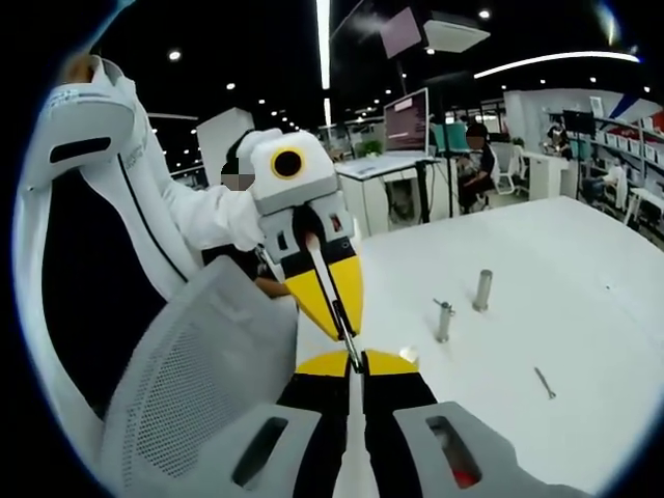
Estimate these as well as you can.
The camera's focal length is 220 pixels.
Prompt: What's the depth of the point at <508, 320> in this frame?
Response: Approximately 0.8 feet.

Prompt: Assess if the point at <331, 134> is at a larger distance from the camera than the point at <402, 309>.
Response: yes

Prompt: Estimate how far from the lens the point at <475, 196> is.
Response: I'd estimate 6.6 feet.

